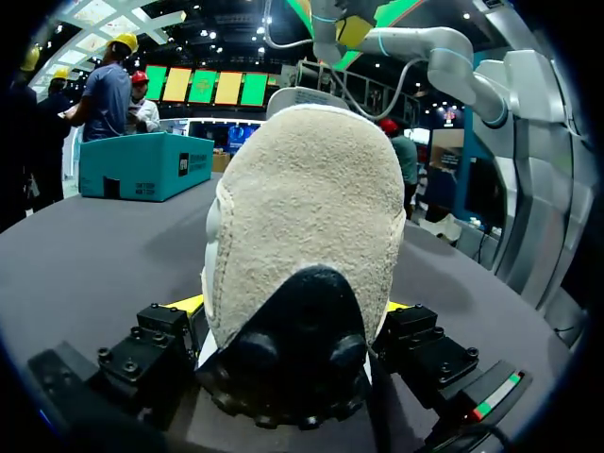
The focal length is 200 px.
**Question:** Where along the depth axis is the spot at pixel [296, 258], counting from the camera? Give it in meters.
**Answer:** 0.056 m

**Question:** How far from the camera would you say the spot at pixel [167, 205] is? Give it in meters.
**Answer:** 0.325 m

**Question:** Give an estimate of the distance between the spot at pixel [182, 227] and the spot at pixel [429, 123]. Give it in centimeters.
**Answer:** 491.8 cm

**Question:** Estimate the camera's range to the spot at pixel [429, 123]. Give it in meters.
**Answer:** 3.262 m

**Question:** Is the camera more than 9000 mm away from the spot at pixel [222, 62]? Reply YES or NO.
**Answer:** NO

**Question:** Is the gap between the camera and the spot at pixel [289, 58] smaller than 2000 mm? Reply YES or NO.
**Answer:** NO

